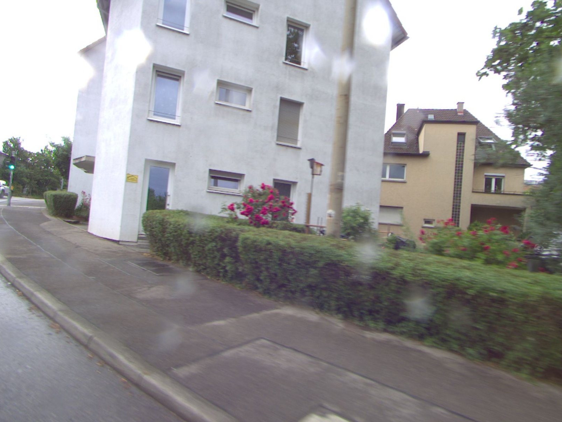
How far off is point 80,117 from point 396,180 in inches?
834

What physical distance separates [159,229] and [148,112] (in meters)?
4.16

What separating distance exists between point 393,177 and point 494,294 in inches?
1033

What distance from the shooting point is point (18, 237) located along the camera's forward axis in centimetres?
946

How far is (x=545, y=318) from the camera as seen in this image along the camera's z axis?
10.9 ft

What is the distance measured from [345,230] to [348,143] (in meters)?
1.54

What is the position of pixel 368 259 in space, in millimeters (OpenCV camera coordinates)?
(1212, 636, 4690)

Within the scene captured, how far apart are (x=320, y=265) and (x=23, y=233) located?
31.7 feet

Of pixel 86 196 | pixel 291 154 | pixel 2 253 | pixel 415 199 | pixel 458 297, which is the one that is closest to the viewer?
pixel 458 297

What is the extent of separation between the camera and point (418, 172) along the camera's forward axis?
24.1 m

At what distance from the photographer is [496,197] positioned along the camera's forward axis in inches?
894

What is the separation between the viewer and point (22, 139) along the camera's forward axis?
66103 millimetres

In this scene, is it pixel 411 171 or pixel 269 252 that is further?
pixel 411 171

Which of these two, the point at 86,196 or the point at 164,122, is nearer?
the point at 164,122

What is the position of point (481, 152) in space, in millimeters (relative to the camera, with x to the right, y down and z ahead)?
(3415, -966, 5716)

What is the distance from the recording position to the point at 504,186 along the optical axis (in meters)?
24.3

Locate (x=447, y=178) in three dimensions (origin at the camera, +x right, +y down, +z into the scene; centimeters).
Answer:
(1163, -221, 2358)

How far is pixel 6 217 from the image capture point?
1456 centimetres

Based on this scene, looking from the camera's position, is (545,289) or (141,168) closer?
(545,289)

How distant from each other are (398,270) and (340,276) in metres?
0.87

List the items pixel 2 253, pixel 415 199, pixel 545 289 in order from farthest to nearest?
pixel 415 199
pixel 2 253
pixel 545 289

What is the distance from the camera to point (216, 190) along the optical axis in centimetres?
1138

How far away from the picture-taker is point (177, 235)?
7.59 metres
